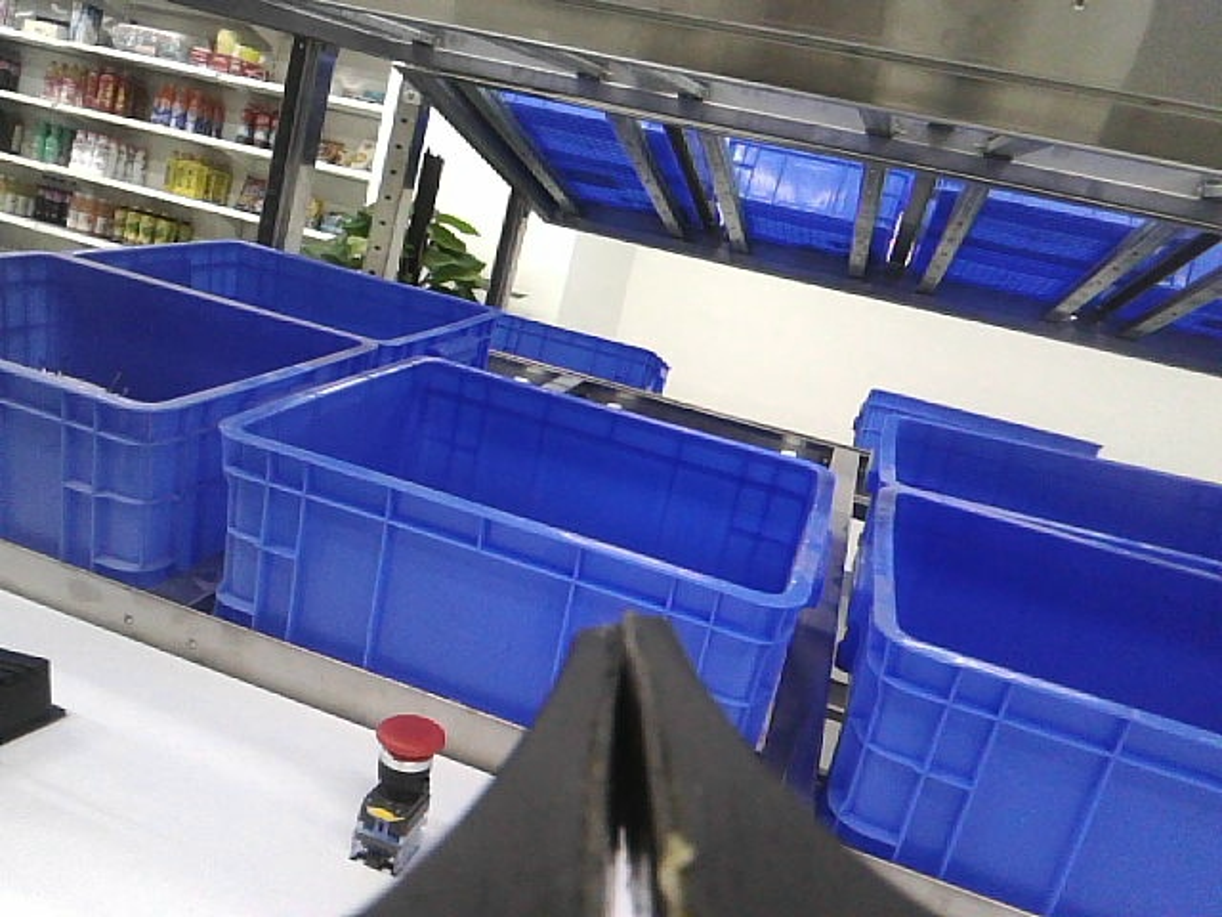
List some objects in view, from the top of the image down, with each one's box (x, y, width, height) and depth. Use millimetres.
blue plastic bin: [498, 92, 157, 124], 1978 mm
blue plastic bin: [80, 241, 415, 126], 1262 mm
blue plastic bin: [0, 254, 372, 332], 1052 mm
blue plastic bin: [218, 359, 614, 380], 628 mm
blue plastic bin: [871, 416, 351, 157], 1054 mm
blue plastic bin: [825, 487, 397, 430], 549 mm
black plastic part: [376, 762, 54, 42], 518 mm

